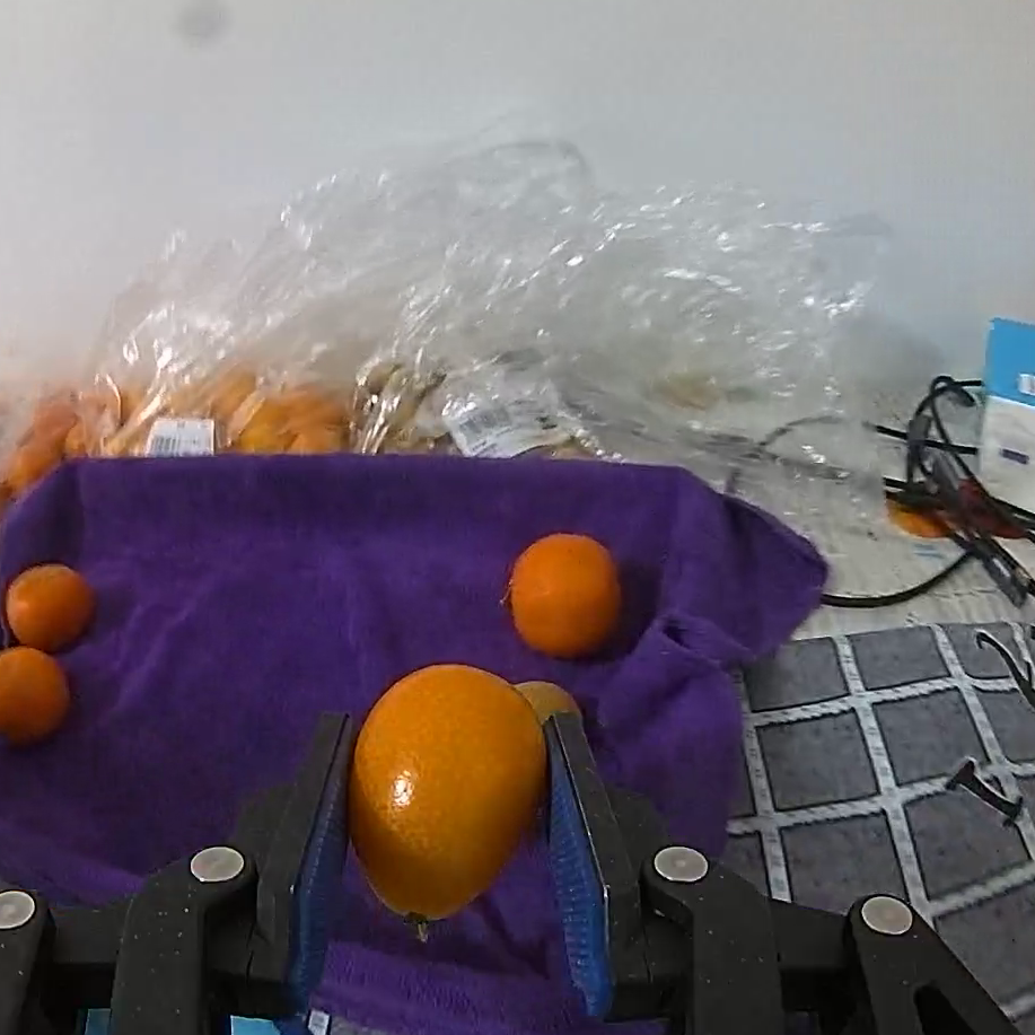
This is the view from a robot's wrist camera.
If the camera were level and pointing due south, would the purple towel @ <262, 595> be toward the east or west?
east
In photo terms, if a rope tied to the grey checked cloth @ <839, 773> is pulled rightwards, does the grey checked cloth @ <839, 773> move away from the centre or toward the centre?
away from the centre
